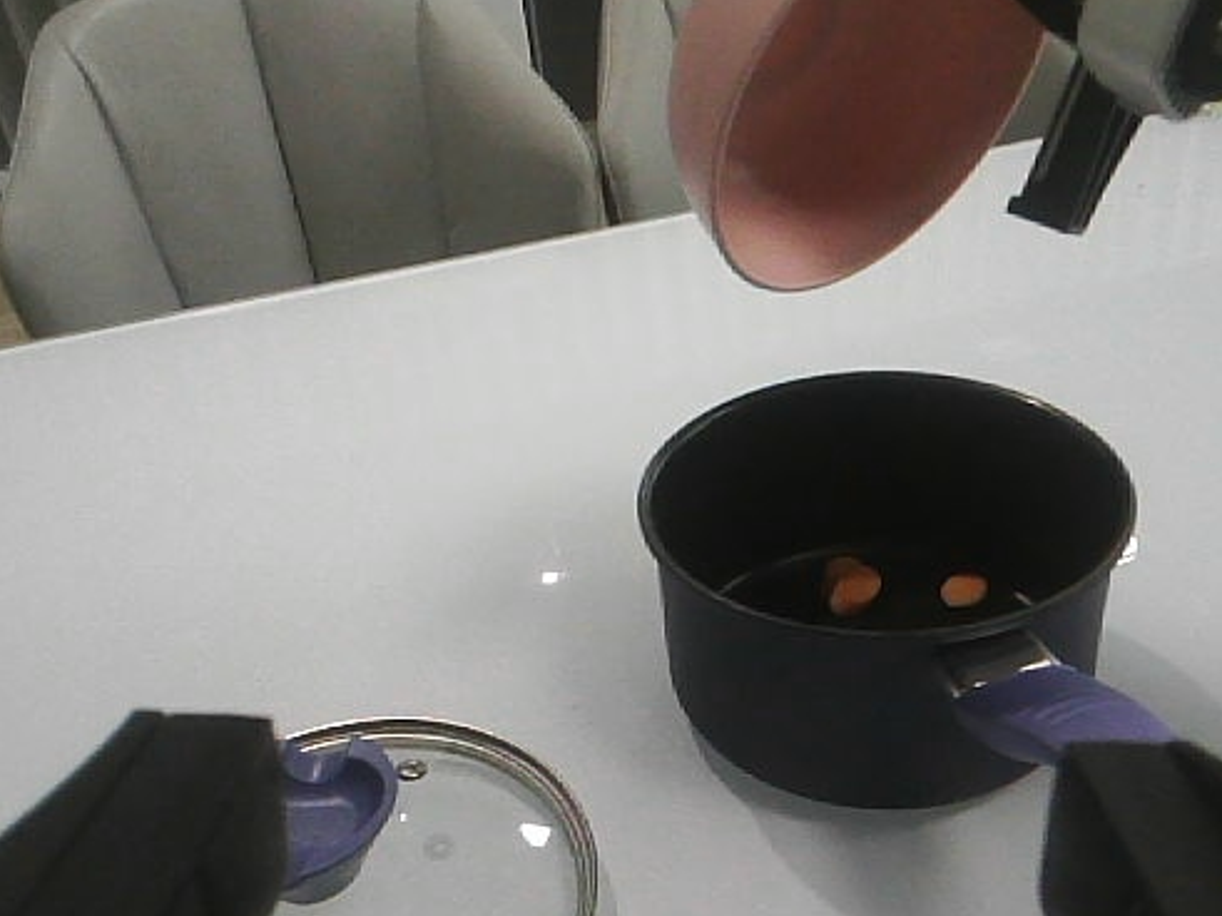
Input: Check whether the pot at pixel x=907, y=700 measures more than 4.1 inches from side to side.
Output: Yep
